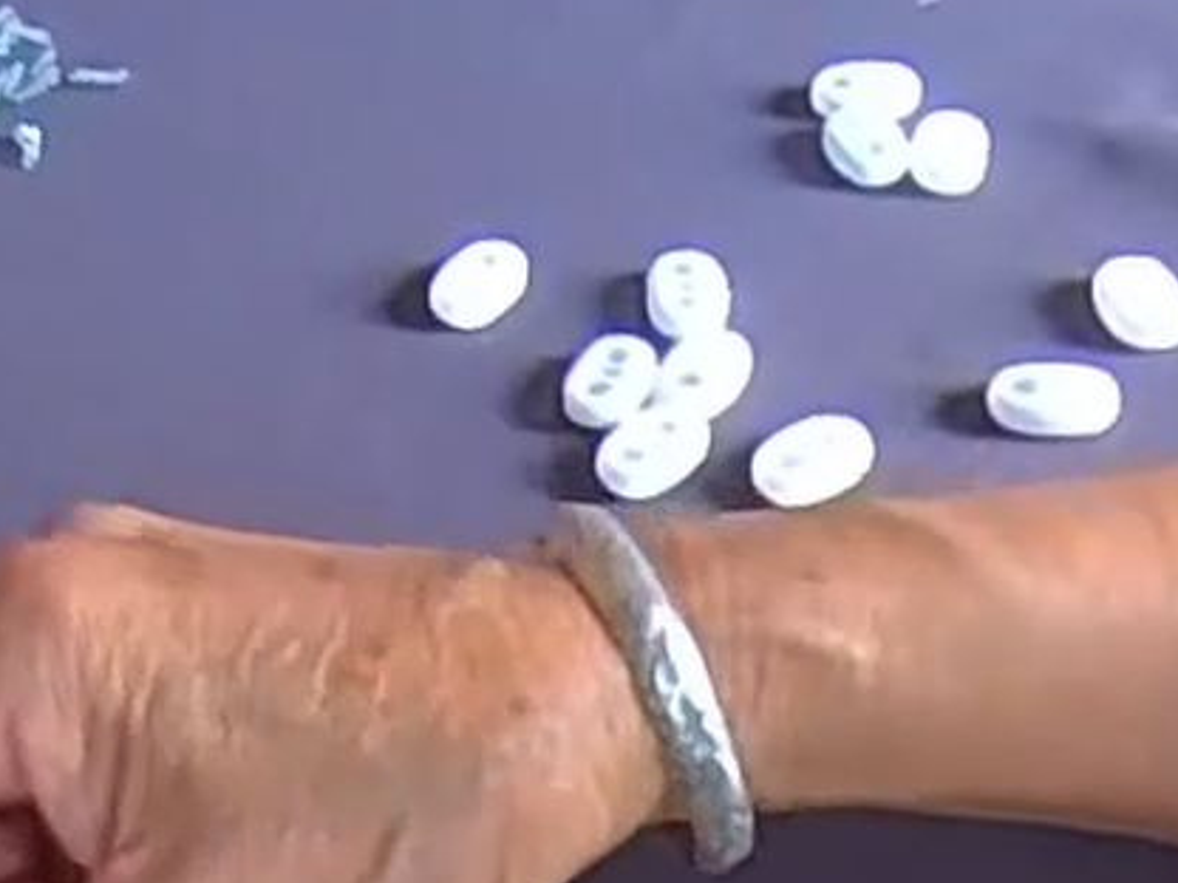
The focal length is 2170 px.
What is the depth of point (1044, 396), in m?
0.393
